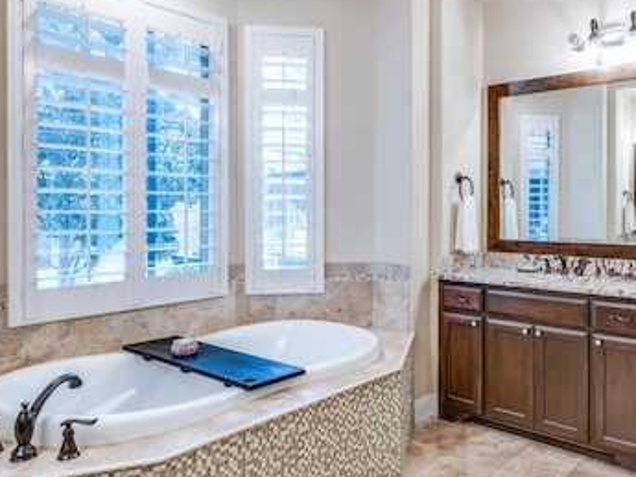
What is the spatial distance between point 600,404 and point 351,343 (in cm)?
138

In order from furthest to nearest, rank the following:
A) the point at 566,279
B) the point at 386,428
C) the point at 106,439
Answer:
the point at 566,279
the point at 386,428
the point at 106,439

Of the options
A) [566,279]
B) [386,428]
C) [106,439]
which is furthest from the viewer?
[566,279]

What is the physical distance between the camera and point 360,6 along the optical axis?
3.54m

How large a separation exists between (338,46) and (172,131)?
122 centimetres

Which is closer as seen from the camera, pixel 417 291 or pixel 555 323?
pixel 555 323

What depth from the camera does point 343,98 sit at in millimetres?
3581

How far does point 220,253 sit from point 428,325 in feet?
4.65

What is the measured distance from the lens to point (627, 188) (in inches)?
121

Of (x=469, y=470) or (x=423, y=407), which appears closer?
(x=469, y=470)

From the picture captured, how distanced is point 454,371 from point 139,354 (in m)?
1.85

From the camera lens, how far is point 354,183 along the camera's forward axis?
3.59m

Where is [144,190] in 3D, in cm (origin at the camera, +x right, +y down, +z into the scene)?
(-91, -27, 309)

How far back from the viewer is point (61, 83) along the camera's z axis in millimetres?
2815

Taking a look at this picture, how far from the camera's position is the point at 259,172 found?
11.5 ft

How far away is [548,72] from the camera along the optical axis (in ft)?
11.0

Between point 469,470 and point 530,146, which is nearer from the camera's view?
point 469,470

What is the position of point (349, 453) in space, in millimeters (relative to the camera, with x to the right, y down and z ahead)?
(155, 960, 2445)

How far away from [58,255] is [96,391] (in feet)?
2.25

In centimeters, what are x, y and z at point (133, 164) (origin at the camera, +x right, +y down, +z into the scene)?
(-96, -40, 305)

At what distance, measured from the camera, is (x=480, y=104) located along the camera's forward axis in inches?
146

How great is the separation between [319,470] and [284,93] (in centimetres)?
228

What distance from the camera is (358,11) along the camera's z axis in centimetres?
354
